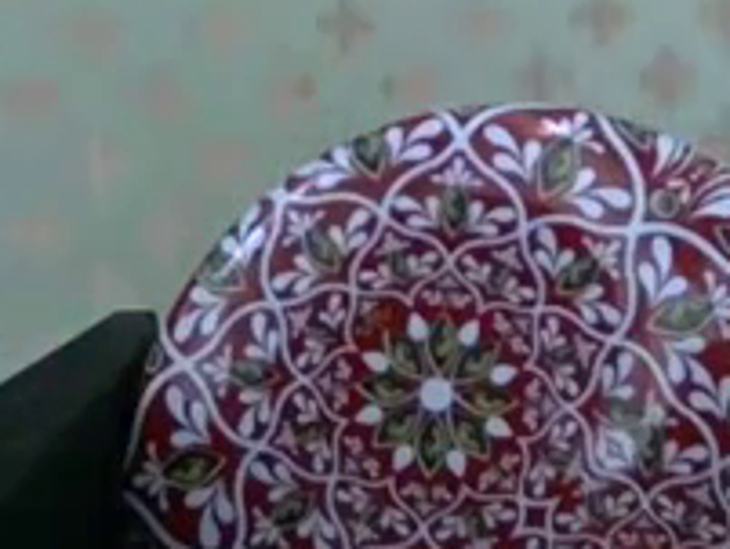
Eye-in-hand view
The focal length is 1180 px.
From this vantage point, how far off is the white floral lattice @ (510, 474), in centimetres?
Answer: 8.8
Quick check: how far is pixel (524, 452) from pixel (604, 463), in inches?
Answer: 0.2
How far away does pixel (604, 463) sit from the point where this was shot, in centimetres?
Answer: 8.8
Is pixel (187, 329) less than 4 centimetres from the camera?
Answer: No.
